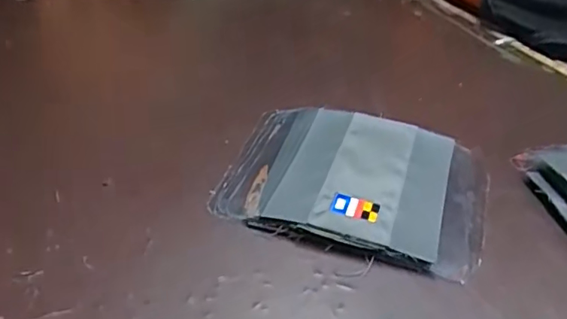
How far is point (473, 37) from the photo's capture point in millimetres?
962

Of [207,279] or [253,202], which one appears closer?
[207,279]

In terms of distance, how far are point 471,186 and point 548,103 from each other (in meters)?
0.268

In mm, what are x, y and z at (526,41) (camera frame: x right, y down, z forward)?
(424, -206, 941)

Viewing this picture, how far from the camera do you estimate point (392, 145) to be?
649mm

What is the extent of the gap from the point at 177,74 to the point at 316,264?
853mm

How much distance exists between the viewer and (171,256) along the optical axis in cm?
53.0

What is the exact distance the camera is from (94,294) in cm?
48.0

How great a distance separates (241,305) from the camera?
18.59 inches

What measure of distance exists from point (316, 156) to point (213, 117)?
0.756m

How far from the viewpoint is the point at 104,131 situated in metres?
1.252

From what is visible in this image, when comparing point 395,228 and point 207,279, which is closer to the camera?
point 207,279

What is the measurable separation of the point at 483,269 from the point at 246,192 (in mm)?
254

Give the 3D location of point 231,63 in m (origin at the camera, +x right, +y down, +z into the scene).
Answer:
(-0.118, -0.217, 1.223)

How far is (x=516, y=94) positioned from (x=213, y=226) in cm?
53.2

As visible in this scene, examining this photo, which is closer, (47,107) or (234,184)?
(234,184)

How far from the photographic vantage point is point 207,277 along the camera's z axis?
49.6 cm

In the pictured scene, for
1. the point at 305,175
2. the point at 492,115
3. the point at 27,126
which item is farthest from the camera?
the point at 27,126

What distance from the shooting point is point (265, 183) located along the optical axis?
59.6 cm

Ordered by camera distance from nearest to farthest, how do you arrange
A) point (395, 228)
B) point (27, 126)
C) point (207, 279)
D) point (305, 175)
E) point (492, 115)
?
point (207, 279)
point (395, 228)
point (305, 175)
point (492, 115)
point (27, 126)

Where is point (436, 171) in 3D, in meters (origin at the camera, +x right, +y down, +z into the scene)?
(0.179, 0.014, 0.631)

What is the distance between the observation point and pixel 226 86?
4.171ft

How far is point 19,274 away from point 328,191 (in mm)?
310
